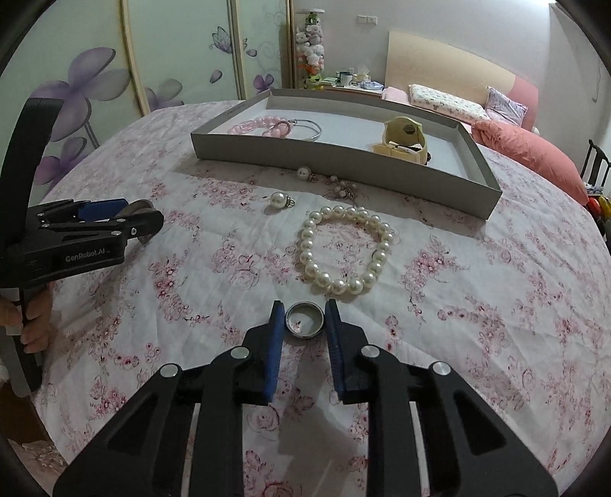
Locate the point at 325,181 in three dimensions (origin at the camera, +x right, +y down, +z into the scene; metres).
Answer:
(0.018, -0.060, 0.206)

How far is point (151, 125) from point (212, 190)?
0.38 metres

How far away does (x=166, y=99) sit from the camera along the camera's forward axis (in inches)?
32.21

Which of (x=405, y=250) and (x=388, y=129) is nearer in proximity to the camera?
(x=405, y=250)

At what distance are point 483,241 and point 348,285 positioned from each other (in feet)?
0.43

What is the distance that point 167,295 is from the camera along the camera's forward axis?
0.442 feet

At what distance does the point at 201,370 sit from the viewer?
71mm

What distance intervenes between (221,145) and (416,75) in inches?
80.67

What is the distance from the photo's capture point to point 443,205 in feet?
0.60

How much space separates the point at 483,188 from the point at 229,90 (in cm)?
157.2

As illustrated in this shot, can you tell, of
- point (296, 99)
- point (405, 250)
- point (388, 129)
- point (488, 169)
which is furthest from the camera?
point (296, 99)

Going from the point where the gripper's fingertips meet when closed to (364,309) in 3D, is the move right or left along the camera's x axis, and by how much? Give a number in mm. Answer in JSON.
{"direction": "right", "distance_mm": 33}

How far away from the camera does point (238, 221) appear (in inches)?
6.89

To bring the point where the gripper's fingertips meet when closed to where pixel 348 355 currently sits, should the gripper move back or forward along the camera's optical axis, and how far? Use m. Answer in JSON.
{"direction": "back", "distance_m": 0.051}

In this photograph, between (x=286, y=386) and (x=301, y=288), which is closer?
(x=286, y=386)

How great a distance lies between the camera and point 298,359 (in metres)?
0.11

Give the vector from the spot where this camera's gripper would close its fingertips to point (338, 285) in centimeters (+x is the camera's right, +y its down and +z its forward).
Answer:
(1.7, -1.6, 0.2)

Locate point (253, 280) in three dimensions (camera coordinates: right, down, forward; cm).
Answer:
(-3.2, 2.0, 14.2)

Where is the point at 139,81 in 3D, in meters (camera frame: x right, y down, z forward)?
(-0.675, -0.682, 0.593)

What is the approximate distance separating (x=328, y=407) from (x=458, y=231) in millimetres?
163

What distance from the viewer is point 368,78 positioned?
156.8cm

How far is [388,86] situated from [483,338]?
7.051 ft

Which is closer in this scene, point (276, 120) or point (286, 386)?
point (286, 386)

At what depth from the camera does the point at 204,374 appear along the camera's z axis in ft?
0.23

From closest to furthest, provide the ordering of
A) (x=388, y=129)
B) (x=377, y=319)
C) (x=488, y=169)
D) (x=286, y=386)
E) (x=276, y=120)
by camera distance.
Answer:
(x=286, y=386) < (x=377, y=319) < (x=488, y=169) < (x=388, y=129) < (x=276, y=120)

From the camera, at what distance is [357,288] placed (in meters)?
0.13

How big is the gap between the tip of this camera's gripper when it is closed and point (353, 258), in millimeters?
48
